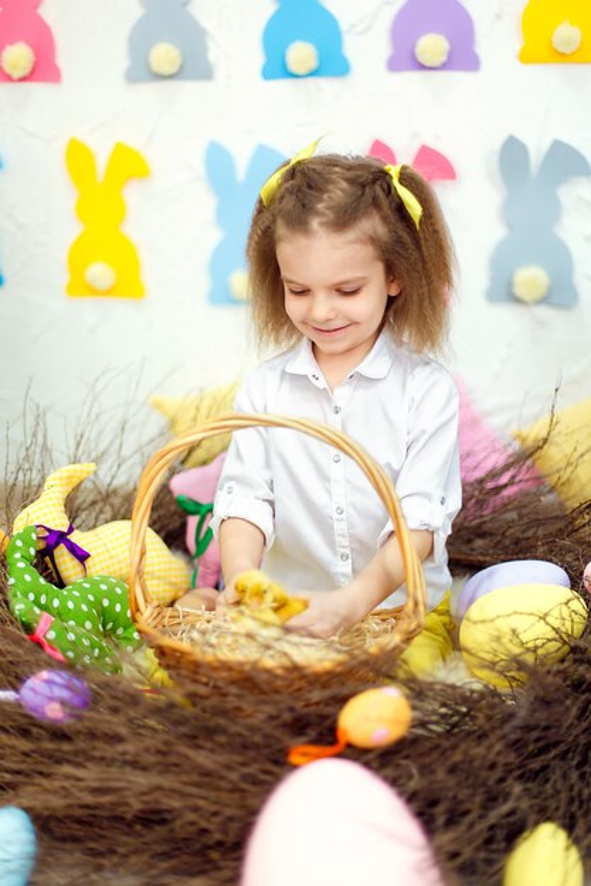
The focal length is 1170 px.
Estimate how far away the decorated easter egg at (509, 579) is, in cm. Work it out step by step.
Edges: (457, 603), (566, 572)
True span ≈ 16.1 cm
Apparent span = √((566 - 457)² + (603 - 572)²) = 113 px
Distance = focal length × true span / apparent span = 1170 × 16.1 / 113 = 166.7 cm
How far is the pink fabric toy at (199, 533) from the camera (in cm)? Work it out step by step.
Edges: (219, 455), (215, 588)
True span ≈ 22.8 cm
Apparent span = √((219 - 215)² + (588 - 455)²) = 133 px
Distance = focal length × true span / apparent span = 1170 × 22.8 / 133 = 200.6 cm
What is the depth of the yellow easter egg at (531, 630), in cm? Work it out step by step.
Edges: (459, 628), (585, 628)
True span ≈ 16.2 cm
Apparent span = 585 - 459 = 126 px
Distance = focal length × true span / apparent span = 1170 × 16.2 / 126 = 150.4 cm
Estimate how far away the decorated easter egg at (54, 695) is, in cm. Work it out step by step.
Edges: (17, 695), (91, 695)
True span ≈ 8.3 cm
Apparent span = 91 - 17 = 74 px
Distance = focal length × true span / apparent span = 1170 × 8.3 / 74 = 131.2 cm
